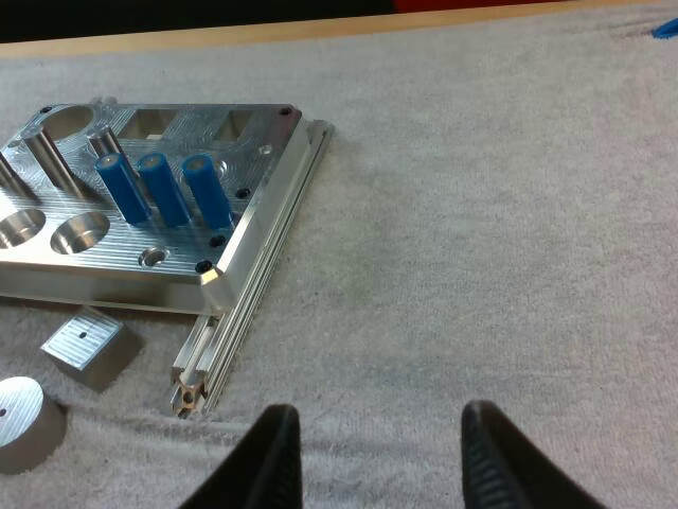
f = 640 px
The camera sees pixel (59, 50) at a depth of 78 centimeters.
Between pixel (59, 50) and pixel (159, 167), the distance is 49 centimeters.
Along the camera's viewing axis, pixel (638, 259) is 41 centimeters out.
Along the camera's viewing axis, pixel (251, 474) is 8 centimeters out.
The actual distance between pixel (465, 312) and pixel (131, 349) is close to 22 centimeters.
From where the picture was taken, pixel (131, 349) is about 42 centimeters away.
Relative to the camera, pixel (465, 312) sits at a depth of 41 centimeters.
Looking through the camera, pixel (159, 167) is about 40 centimeters away.
